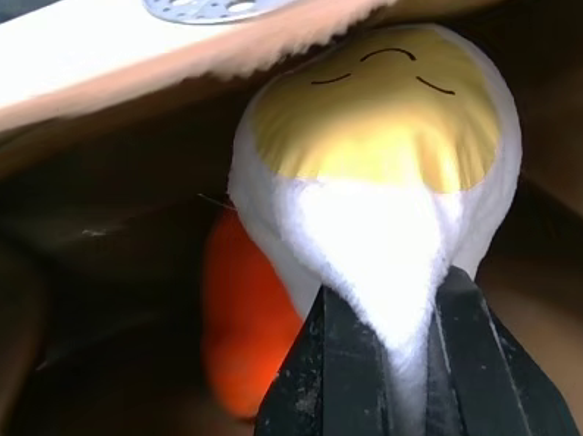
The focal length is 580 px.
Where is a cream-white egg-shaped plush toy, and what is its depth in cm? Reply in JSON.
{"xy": [375, 172], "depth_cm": 8.1}
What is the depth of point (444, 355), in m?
0.069
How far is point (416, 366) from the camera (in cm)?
7.2
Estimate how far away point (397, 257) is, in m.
0.075
